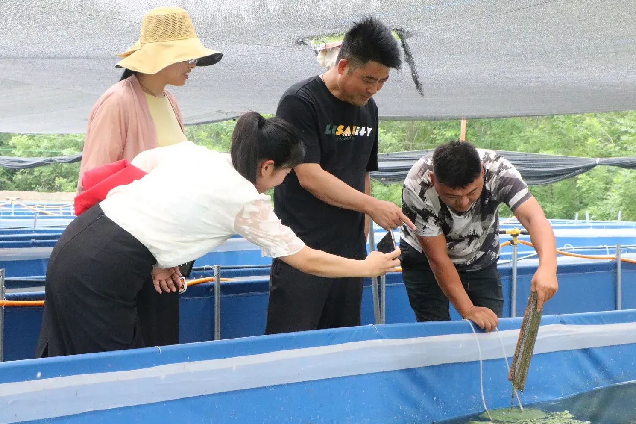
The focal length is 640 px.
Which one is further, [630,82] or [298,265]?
[630,82]

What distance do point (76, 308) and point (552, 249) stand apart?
1420 mm

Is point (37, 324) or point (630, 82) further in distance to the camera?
point (630, 82)

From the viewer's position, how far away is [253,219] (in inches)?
62.5

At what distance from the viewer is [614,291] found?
13.1ft

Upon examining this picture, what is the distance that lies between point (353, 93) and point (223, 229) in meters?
0.75

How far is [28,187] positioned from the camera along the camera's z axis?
2687cm

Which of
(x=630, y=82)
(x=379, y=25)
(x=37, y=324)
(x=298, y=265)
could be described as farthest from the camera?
(x=630, y=82)

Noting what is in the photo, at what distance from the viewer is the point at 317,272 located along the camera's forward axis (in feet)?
5.55

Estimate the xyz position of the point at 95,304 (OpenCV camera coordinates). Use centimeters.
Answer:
(-55, 23, 157)

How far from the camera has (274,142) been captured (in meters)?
1.61

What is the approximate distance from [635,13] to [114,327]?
2.06 meters

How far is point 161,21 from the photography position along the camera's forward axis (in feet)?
6.82

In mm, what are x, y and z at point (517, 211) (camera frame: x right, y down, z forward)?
(685, -1, 2181)

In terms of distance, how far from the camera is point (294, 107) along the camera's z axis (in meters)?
2.11

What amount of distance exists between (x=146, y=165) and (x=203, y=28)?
118cm

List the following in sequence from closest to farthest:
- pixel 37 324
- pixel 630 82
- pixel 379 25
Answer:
pixel 379 25 < pixel 37 324 < pixel 630 82

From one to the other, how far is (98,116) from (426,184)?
114 centimetres

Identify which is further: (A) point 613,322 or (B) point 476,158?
(A) point 613,322

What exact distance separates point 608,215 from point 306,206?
16.6 metres

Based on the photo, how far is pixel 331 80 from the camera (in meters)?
2.15

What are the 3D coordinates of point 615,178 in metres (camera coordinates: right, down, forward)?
(7.82, -0.87, 16.70)

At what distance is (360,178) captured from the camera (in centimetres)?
231
